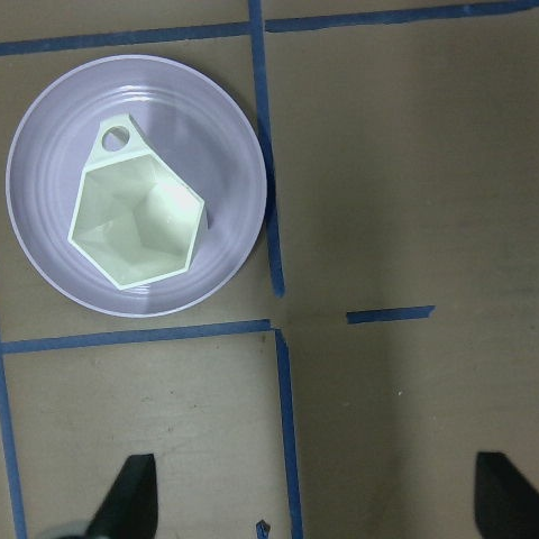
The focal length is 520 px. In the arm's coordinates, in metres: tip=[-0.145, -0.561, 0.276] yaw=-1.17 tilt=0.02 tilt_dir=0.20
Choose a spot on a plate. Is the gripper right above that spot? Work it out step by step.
Plate: pixel (197, 128)
Spot straight below the gripper: (292, 311)
Offset right in the picture: about -0.075 m
Offset up in the picture: about 0.149 m
Picture right, in the arm's axes = (cos(yaw), sin(yaw)) = (cos(-1.17), sin(-1.17)) = (0.390, -0.921)
Picture up, in the arm's axes = (-sin(yaw), cos(yaw)) = (0.921, 0.390)
Move = offset right * picture right + offset up * picture up = -0.075 * (0.390, -0.921) + 0.149 * (0.921, 0.390) = (0.108, 0.127) m
Goal = tip + move = (-0.145, -0.561) + (0.108, 0.127) = (-0.037, -0.434) m
Distance to move = sqrt(0.108^2 + 0.127^2) = 0.167 m
Lined up (within 0.02 m)? 0.167 >= 0.02, so no
